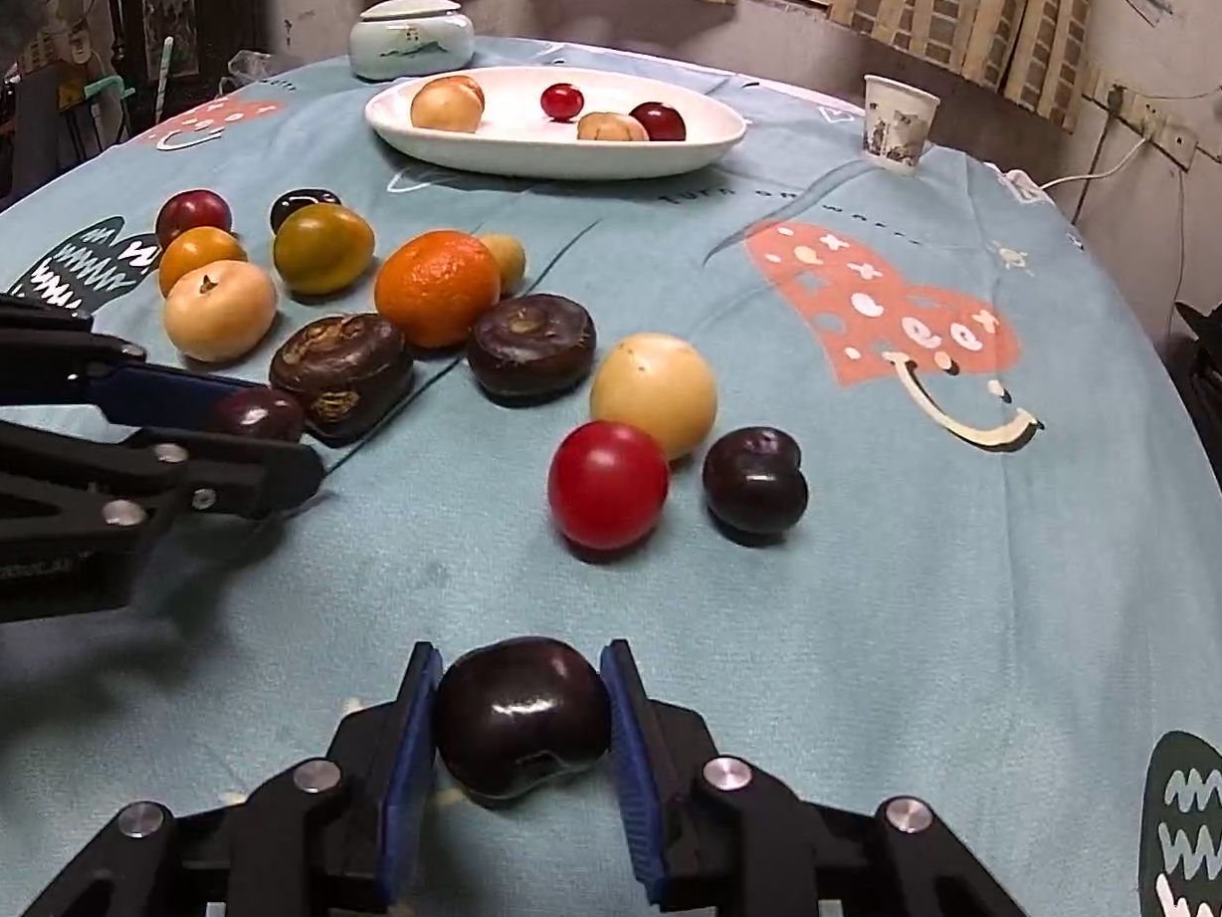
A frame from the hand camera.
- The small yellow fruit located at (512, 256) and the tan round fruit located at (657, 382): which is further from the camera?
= small yellow fruit
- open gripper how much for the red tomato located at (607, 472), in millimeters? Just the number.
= 29
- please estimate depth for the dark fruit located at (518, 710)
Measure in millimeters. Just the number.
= 103
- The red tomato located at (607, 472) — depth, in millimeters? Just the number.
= 142
